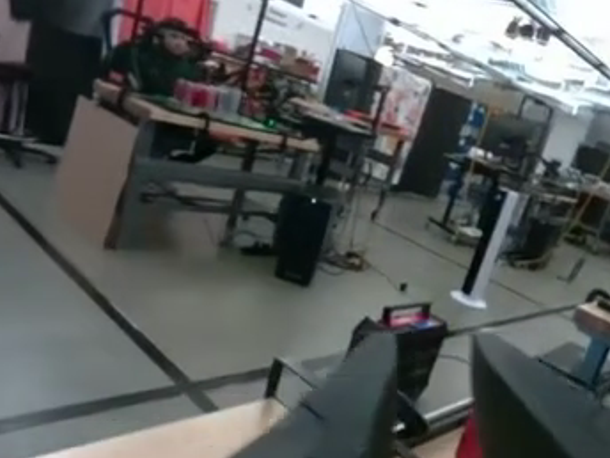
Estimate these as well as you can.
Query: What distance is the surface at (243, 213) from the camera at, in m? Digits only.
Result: 4.30
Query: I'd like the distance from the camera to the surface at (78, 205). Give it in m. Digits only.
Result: 3.73
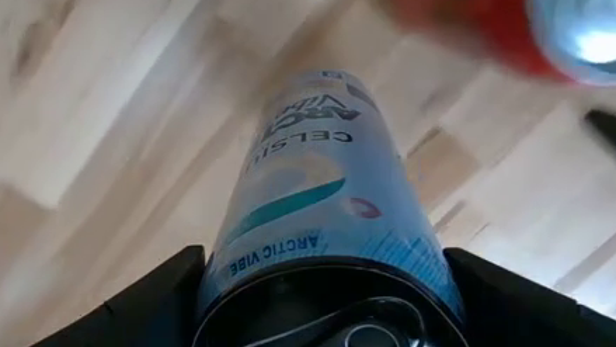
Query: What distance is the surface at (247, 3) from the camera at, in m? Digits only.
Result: 0.22
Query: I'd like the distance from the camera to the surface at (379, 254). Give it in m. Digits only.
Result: 0.08
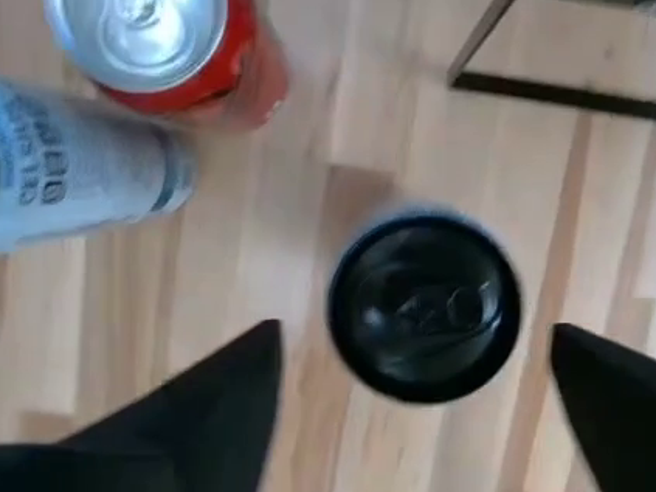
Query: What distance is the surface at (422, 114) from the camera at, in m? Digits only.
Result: 0.28
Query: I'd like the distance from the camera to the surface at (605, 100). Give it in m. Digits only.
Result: 0.27
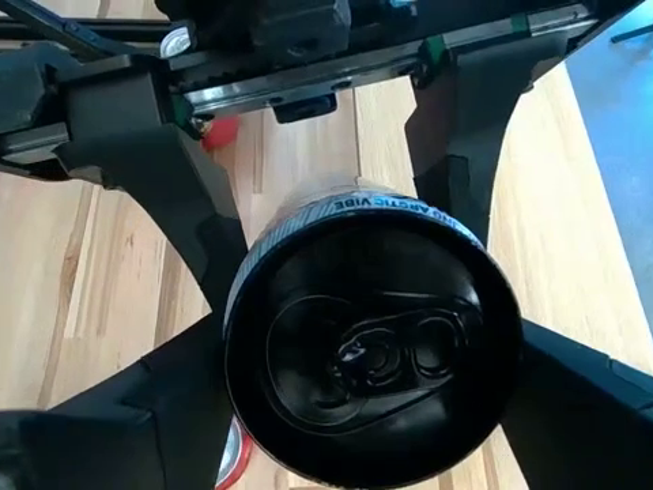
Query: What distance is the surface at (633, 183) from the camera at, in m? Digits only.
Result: 1.55
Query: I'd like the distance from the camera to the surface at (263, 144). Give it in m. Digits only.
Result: 0.53
